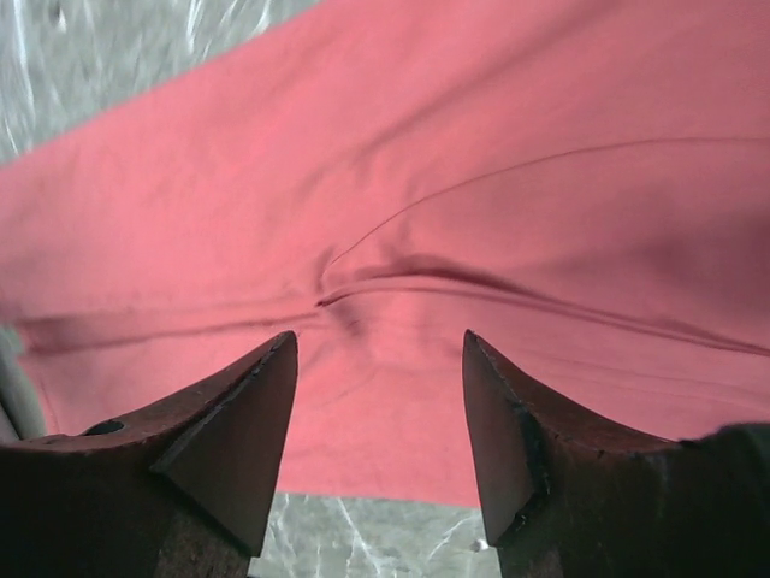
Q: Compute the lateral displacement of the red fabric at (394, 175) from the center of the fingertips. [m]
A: It's 0.004 meters to the right.
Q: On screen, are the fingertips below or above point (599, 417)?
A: The fingertips appear above point (599, 417) in the photo.
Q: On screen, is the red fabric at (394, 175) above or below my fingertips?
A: In the photo, the red fabric at (394, 175) is above the fingertips.
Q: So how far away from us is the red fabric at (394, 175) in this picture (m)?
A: It's roughly 0.209 meters from the lens.
